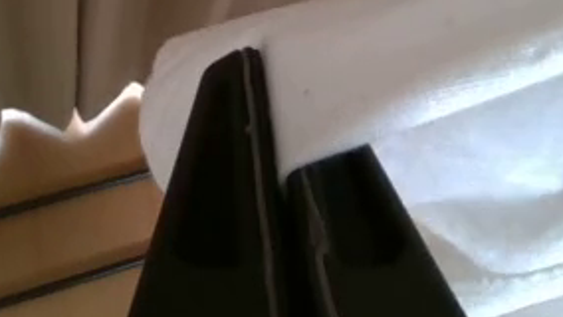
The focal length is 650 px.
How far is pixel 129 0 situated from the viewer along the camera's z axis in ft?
3.04

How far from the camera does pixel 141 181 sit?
4.233 ft

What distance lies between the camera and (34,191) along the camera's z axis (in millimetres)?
1218

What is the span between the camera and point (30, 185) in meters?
1.22

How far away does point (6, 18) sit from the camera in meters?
0.88

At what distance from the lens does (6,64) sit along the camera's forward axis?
100.8 cm
